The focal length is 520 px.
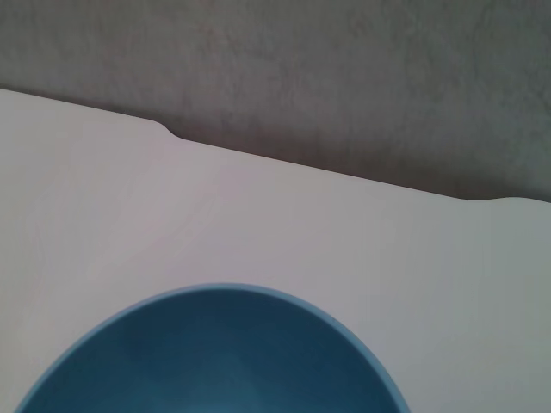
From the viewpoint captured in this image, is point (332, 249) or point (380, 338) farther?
point (332, 249)

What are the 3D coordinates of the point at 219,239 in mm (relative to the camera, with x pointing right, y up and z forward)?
(-54, -28, 453)

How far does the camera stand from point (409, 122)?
499mm

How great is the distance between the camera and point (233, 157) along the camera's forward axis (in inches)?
22.17

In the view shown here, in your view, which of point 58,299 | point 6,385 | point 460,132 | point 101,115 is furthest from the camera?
point 101,115

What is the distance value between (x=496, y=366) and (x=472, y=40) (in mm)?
258

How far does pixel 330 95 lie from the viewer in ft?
1.692

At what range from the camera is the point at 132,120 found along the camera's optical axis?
25.04 inches

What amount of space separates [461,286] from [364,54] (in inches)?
8.76

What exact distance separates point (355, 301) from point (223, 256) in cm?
11.6

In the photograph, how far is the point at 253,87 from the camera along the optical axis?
0.548 m

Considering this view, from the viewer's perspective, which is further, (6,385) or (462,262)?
(462,262)

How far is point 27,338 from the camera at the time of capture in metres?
0.367

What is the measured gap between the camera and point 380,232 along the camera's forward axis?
45.8 cm

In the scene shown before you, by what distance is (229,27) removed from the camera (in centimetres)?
52.0

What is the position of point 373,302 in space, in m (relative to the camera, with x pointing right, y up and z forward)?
(0.069, -0.071, 0.392)

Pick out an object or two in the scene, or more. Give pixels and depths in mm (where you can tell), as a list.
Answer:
- white table (257, 215): 481 mm
- bowl (215, 352)

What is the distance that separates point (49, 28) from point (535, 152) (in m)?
0.557
